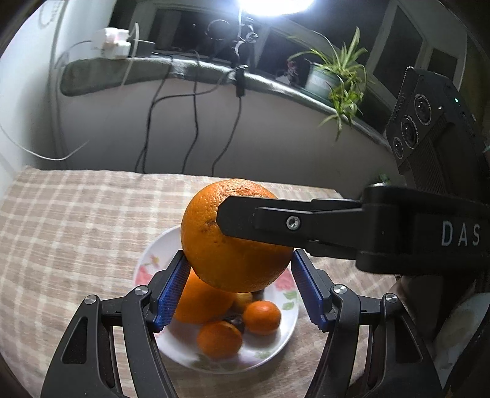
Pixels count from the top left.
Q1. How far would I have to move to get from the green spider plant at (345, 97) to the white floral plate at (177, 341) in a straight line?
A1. 0.521 metres.

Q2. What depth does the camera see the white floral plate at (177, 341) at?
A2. 0.131 metres.

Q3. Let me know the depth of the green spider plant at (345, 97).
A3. 0.339 metres.

